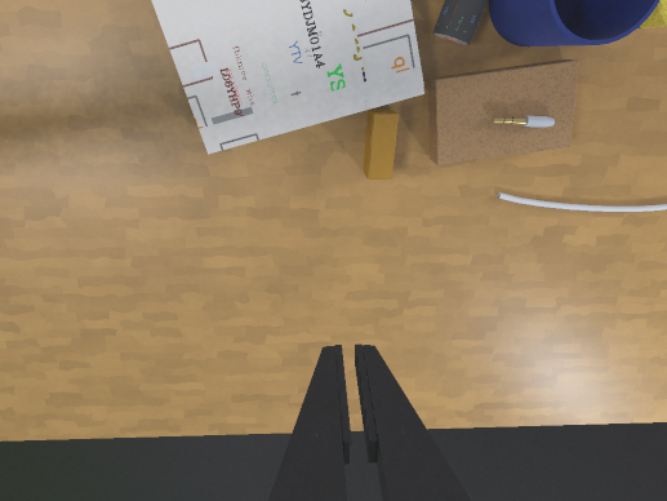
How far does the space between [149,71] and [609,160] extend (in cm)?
44.8

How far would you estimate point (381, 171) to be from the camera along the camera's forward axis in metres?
0.406

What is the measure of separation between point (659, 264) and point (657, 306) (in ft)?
0.186

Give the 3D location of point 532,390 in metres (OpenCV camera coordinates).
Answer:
(0.248, 0.174, 0.568)

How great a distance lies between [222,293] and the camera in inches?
18.91

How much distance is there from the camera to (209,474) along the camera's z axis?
167.4 cm

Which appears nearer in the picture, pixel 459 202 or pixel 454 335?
pixel 459 202

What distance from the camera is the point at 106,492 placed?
1.674m

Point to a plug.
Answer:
(525, 120)

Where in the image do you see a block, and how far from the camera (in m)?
[379, 143], 0.396 m

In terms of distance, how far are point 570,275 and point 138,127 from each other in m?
0.475

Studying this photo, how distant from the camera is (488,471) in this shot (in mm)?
1774

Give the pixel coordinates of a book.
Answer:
[292,35]

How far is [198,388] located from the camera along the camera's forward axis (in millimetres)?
529

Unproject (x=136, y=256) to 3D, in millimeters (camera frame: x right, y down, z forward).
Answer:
(-204, 6, 455)

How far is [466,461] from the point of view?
68.57 inches

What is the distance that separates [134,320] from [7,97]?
246 millimetres

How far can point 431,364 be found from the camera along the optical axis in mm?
540

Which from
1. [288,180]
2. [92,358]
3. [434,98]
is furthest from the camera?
[92,358]

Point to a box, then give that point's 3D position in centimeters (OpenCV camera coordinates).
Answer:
[501,96], at (14.6, -13.5, 39.2)

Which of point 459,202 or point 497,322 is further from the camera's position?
point 497,322
